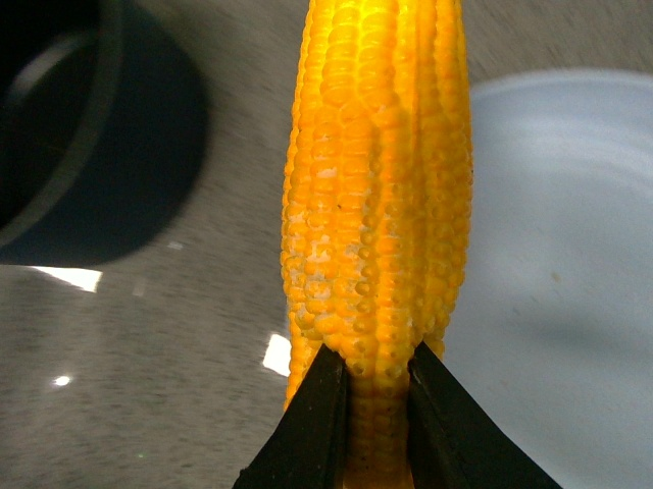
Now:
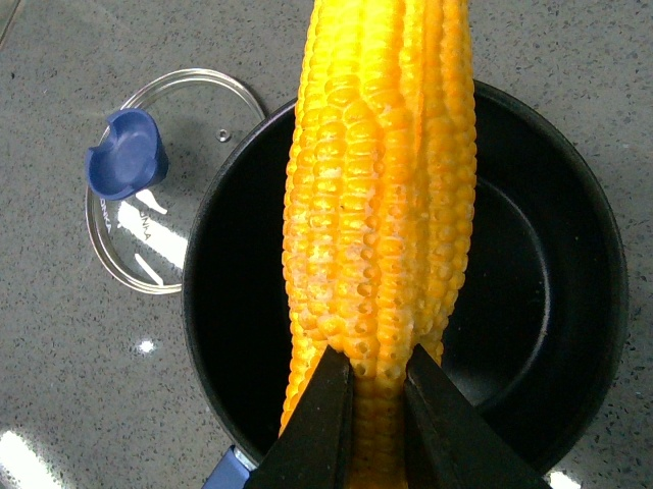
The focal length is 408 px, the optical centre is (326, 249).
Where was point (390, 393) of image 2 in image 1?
on the gripper
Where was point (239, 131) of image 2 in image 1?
out of view
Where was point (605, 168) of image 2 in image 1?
[239, 25]
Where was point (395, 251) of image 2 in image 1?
moved
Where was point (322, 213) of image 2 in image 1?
moved
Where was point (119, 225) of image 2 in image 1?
out of view
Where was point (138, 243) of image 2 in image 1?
out of view
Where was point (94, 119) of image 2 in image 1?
out of view
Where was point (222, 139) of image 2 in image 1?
out of view
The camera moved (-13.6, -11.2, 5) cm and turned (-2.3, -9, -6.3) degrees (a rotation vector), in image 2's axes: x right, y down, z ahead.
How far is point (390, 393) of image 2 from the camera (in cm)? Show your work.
Same point in image 1: it moves with the camera, so can't triangulate
Estimated depth ~ 8.4 cm
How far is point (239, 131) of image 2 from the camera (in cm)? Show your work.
Same point in image 1: out of view, so can't triangulate
Estimated depth ~ 28.4 cm
